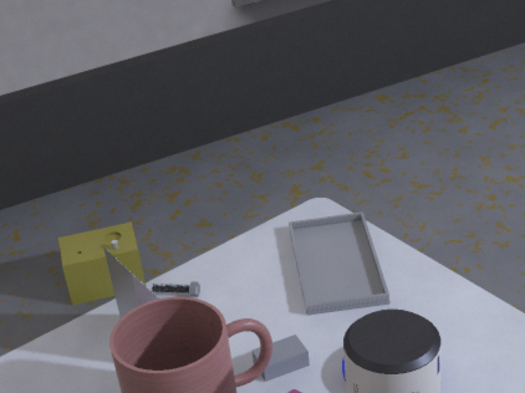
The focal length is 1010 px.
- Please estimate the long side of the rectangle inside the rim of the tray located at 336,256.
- 5.2 in
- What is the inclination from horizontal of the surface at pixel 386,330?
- 0°
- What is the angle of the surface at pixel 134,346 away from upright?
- 0°
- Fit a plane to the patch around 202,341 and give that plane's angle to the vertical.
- 0°
